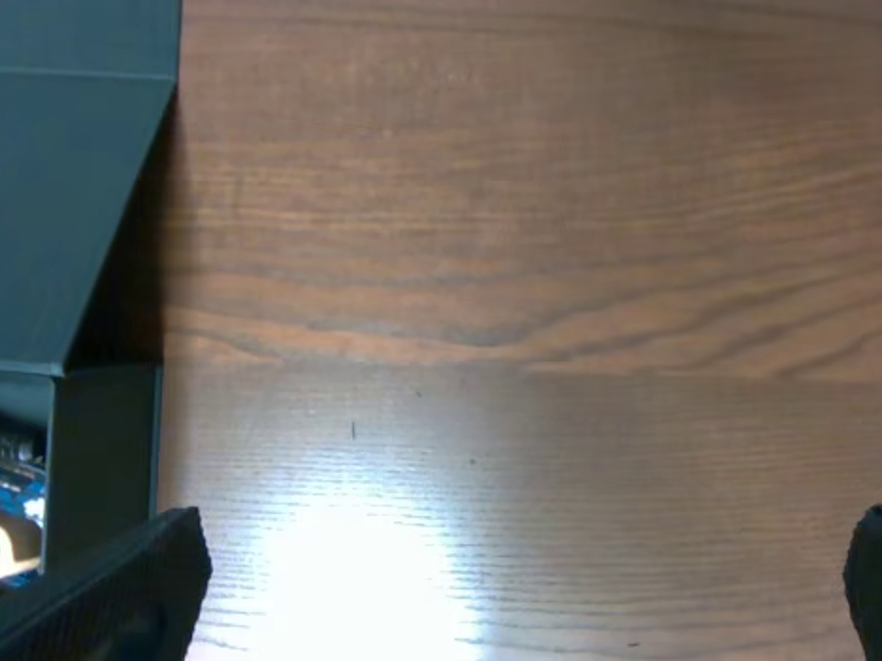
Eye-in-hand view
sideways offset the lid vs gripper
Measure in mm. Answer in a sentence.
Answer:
Seen from the wrist camera, the lid is offset from the fingertips by 273 millimetres to the left.
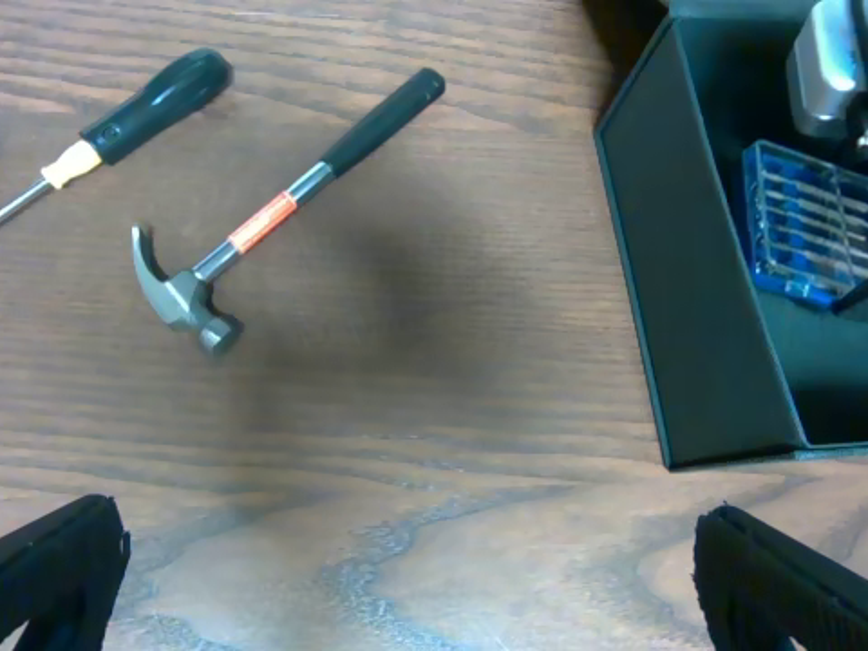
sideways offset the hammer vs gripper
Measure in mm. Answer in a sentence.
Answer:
Seen from the wrist camera, the hammer is offset from the fingertips by 98 millimetres to the left.
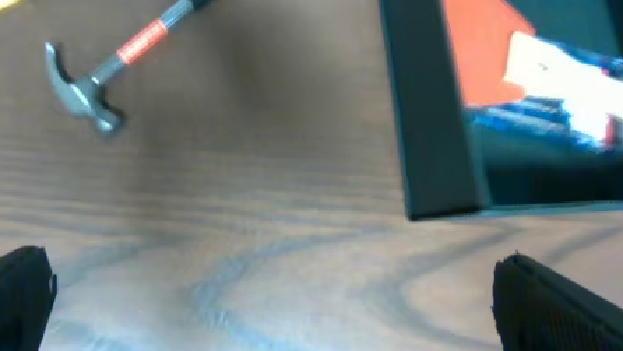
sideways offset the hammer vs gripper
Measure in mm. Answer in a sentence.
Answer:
Seen from the wrist camera, the hammer is offset from the fingertips by 114 millimetres to the left.
